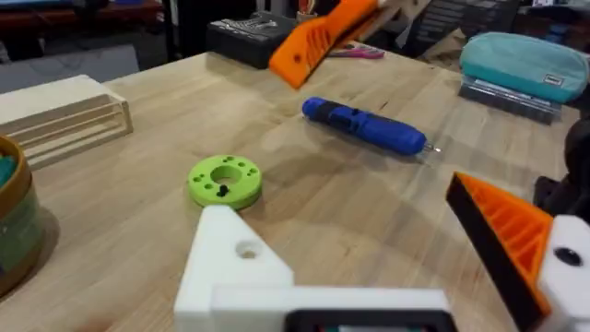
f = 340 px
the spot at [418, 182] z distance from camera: 476 millimeters
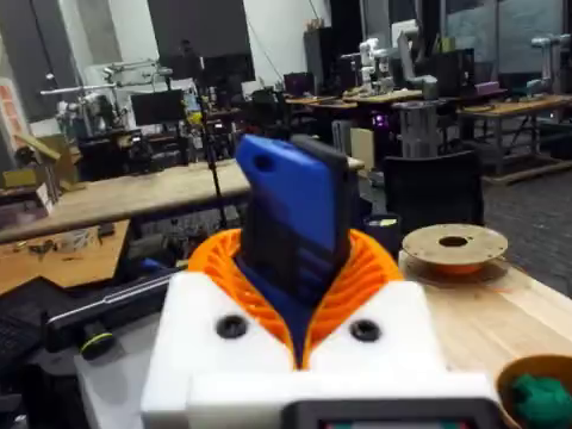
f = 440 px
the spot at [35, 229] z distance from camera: 1874 millimeters
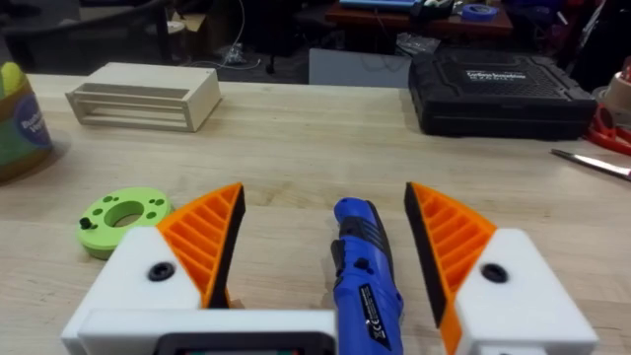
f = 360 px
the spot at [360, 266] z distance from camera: 296 millimeters
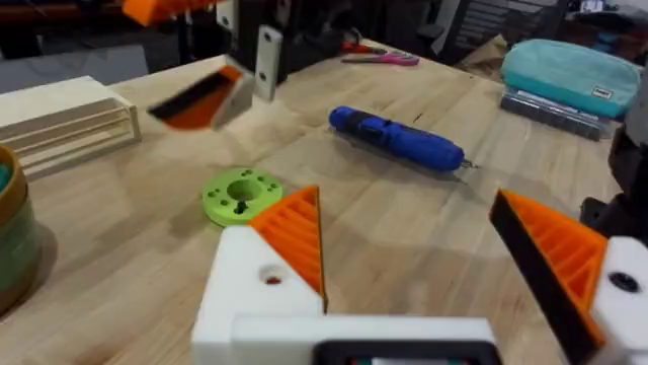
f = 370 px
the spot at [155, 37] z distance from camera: 3163 millimeters
